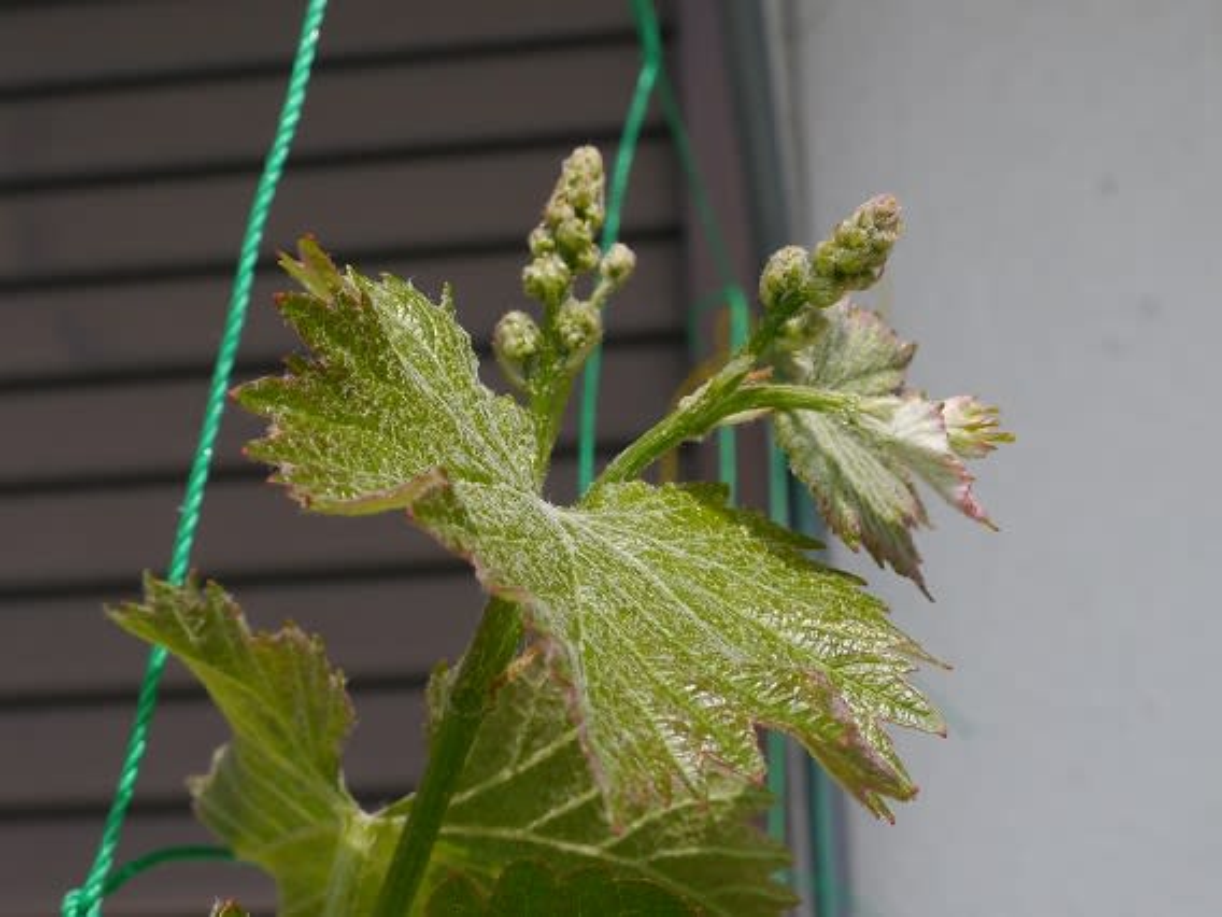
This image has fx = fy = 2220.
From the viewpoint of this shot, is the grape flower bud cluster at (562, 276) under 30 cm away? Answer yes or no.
Yes

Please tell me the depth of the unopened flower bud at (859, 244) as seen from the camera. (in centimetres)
23.3 cm

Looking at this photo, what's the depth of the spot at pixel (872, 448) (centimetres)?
25.2 cm

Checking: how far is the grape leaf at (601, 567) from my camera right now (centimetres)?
22.9 cm

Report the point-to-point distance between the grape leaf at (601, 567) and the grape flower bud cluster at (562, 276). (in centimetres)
3.5 cm

